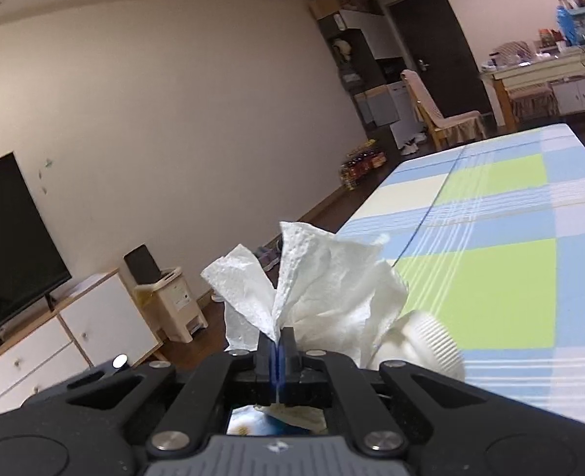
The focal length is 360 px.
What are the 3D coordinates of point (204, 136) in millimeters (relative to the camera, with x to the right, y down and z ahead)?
(-696, -814, 2782)

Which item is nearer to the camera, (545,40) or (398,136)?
(545,40)

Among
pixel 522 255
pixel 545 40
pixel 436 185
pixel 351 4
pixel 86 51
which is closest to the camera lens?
pixel 522 255

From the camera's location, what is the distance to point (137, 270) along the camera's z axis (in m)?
2.107

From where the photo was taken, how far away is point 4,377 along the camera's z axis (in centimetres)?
122.1

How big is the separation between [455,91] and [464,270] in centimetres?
603.8

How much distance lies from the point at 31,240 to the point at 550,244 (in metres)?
2.029

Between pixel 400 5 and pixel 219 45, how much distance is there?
3847mm

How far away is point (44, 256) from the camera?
1.577 m

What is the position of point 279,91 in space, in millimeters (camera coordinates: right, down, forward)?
(-121, -1513, 3552)

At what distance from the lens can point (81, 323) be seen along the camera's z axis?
1.581m

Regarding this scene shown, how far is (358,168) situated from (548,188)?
384.9cm

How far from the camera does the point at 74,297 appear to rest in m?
1.588

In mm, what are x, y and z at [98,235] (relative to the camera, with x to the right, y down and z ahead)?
(-1215, -26, 2053)

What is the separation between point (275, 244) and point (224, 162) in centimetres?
80.6

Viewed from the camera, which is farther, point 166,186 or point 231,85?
point 231,85

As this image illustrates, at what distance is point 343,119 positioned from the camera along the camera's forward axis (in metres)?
4.359

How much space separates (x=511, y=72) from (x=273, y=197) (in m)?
2.310

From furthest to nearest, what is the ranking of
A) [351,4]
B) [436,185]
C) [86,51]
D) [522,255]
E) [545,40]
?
[351,4], [545,40], [86,51], [436,185], [522,255]

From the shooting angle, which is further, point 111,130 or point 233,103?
point 233,103

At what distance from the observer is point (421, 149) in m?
4.594

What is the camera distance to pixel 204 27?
2.915 metres

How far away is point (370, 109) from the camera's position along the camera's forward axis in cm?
475.0
